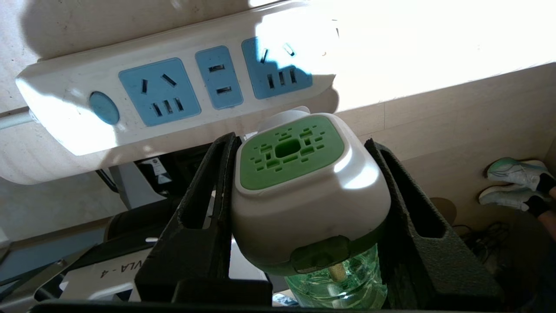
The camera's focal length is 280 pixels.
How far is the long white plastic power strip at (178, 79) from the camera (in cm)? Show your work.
True size: about 17.7 cm
Opposite edges: (34, 115), (337, 40)
Apparent size = sqrt((337 - 34)^2 + (115 - 40)^2) = 312 px
Distance from the camera = focal length * true size / apparent size = 280 * 17.7 / 312 = 15.9 cm
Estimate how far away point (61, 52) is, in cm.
16.7
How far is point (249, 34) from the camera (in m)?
0.151
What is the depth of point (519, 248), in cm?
156.1
